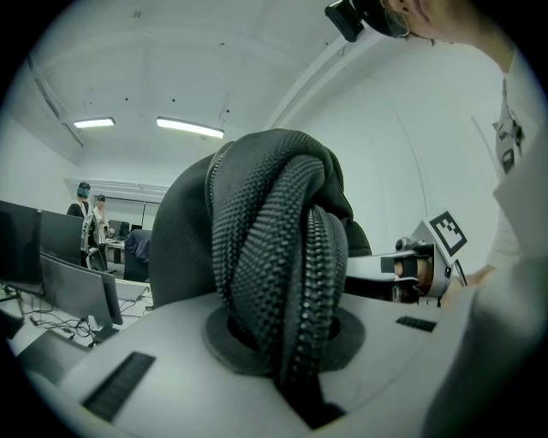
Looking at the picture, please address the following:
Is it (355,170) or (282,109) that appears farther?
(282,109)

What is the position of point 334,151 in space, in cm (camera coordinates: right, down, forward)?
(60.0, -67.6, 116.7)

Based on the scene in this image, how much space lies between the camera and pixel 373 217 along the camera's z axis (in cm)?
79.5

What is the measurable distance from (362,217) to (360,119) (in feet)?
2.970

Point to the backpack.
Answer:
[282, 257]

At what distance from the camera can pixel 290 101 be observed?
4.053 ft

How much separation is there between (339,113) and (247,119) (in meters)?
1.690

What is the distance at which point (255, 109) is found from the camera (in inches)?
72.93

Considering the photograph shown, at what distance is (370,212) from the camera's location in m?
0.821

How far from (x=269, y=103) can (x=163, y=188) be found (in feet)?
8.648

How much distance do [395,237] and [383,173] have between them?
1.496ft

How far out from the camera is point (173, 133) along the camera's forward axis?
1.971 metres

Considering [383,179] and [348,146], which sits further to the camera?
[348,146]

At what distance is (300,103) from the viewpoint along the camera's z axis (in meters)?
1.238

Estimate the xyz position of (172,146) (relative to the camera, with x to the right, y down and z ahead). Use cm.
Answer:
(-227.4, -158.1, 219.5)

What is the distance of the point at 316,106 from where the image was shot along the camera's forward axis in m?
1.421

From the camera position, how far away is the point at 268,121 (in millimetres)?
1577

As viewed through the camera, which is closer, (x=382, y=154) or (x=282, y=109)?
(x=382, y=154)
